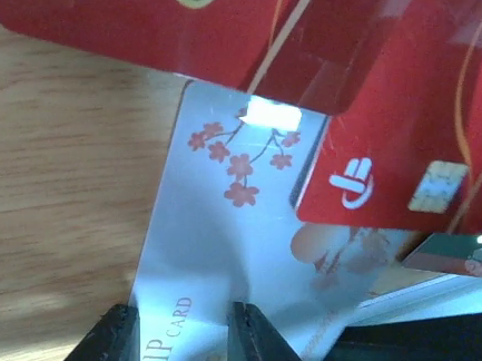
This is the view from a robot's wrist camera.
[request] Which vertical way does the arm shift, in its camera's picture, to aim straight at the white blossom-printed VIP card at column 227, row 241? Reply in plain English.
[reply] Nudge it up.
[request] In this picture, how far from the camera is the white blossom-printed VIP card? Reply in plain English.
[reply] Around 0.09 m.
